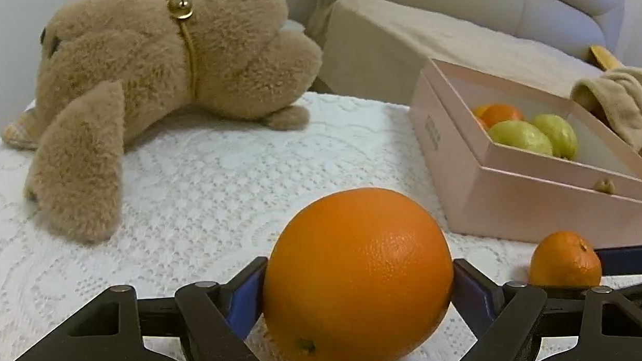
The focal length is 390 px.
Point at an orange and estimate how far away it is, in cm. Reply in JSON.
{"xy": [358, 274], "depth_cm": 10.8}
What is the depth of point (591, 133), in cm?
37.3
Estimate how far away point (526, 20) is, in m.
1.613
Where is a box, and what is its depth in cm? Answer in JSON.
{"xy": [493, 190], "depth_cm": 23.1}
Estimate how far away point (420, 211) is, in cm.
13.0
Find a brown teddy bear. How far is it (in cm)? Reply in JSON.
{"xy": [125, 57], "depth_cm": 18.9}
